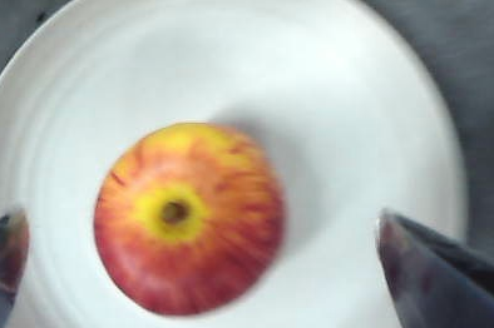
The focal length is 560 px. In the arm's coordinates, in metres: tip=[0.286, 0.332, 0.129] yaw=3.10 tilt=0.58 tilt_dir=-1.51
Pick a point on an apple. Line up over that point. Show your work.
Apple: at (188, 224)
Where the gripper would land: (213, 227)
Error right in the picture: about -0.008 m
Error up in the picture: about 0.001 m
Picture right, in the arm's axes = (cos(yaw), sin(yaw)) = (cos(3.10), sin(3.10)) = (-0.999, 0.042)
Picture up, in the arm's axes = (-sin(yaw), cos(yaw)) = (-0.042, -0.999)
Move = error right * picture right + error up * picture up = -0.008 * (-0.999, 0.042) + 0.001 * (-0.042, -0.999) = (0.008, -0.001) m
Goal = tip + move = (0.286, 0.332) + (0.008, -0.001) = (0.294, 0.331) m
Length of the move = sqrt(0.008^2 + (-0.001)^2) = 0.008 m
Lined up to begin with (within 0.02 m)? 0.008 < 0.02, so yes
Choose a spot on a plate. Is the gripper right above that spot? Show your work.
Plate: at (255, 45)
Where the gripper would land: (213, 227)
Error right in the picture: about 0.016 m
Error up in the picture: about 0.080 m
Picture right, in the arm's axes = (cos(yaw), sin(yaw)) = (cos(3.10), sin(3.10)) = (-0.999, 0.042)
Picture up, in the arm's axes = (-sin(yaw), cos(yaw)) = (-0.042, -0.999)
Move = error right * picture right + error up * picture up = 0.016 * (-0.999, 0.042) + 0.080 * (-0.042, -0.999) = (-0.019, -0.079) m
Goal = tip + move = (0.286, 0.332) + (-0.019, -0.079) = (0.267, 0.253) m
Length of the move = sqrt((-0.019)^2 + (-0.079)^2) = 0.081 m
Lined up (within 0.02 m)? 0.081 >= 0.02, so no
